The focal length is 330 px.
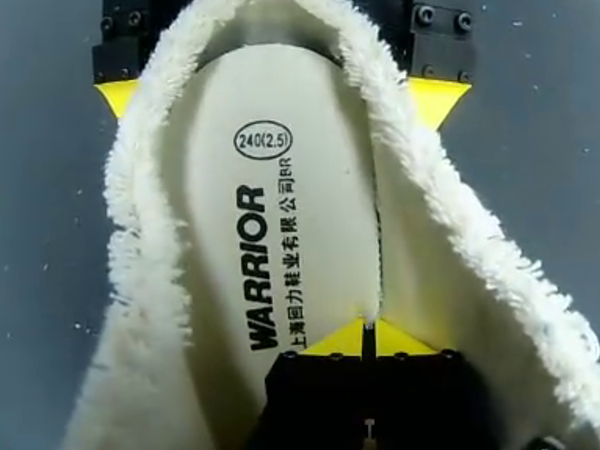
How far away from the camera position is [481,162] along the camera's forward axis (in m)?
0.116

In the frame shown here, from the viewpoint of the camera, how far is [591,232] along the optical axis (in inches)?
4.60

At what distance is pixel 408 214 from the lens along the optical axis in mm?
82

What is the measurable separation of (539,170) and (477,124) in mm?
38

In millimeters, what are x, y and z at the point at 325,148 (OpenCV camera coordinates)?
(7, -23, 98)

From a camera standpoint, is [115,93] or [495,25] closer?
[115,93]

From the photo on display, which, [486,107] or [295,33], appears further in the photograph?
[486,107]

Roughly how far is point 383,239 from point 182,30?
8.4cm

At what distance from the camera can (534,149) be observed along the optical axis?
4.56 inches

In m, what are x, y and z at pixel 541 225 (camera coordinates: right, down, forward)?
(0.104, 0.002, 0.117)

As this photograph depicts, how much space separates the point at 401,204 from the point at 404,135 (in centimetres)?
2.0

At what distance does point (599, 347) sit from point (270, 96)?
0.674 ft

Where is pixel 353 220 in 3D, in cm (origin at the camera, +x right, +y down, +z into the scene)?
(1.6, -0.1, 9.9)

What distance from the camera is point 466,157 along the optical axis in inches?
4.59

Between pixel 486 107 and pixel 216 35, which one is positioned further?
pixel 486 107

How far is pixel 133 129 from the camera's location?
69 millimetres

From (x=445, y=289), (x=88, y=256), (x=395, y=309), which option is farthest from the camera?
(x=88, y=256)

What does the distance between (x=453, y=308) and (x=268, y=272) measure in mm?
53

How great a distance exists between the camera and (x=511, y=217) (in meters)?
0.117

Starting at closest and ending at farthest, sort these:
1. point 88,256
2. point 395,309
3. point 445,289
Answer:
point 445,289, point 395,309, point 88,256

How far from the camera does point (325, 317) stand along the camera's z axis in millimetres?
100

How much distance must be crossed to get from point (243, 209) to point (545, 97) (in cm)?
14.1

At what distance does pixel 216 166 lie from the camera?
0.096 m
